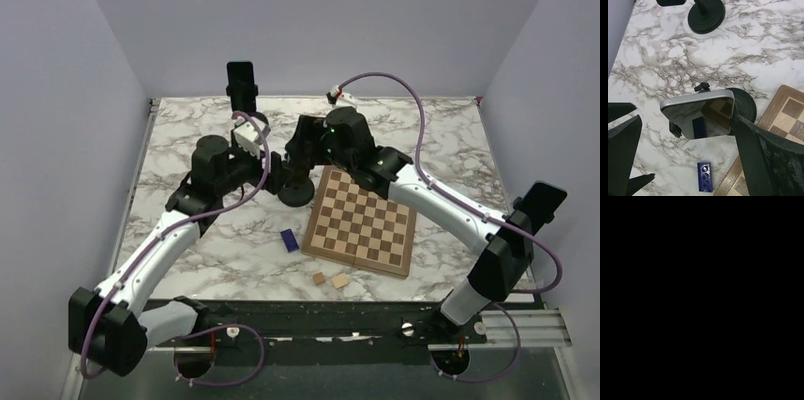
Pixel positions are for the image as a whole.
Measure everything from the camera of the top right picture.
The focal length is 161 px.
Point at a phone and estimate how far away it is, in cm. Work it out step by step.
Location: (698, 114)
Edge pixels: (668, 119), (732, 111)
Apparent size = √((732 - 668)² + (119 - 111)²) = 64 px
Actual size ≈ 7.3 cm
Depth = focal length · actual size / apparent size = 161 · 7.3 / 64 = 18.4 cm
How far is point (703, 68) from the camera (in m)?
0.437
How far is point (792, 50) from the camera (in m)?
0.353
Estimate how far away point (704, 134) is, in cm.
24.2
